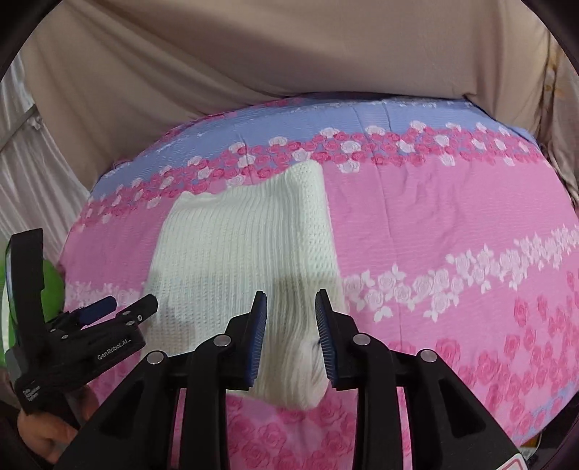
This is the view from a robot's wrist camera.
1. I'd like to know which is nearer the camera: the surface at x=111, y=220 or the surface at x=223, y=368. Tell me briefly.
Looks like the surface at x=223, y=368.
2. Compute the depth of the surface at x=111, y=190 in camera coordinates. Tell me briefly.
Close to 507 mm.
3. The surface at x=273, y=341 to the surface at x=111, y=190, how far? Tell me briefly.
About 671 mm.
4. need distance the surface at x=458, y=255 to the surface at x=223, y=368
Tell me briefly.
Looks like 286 mm.
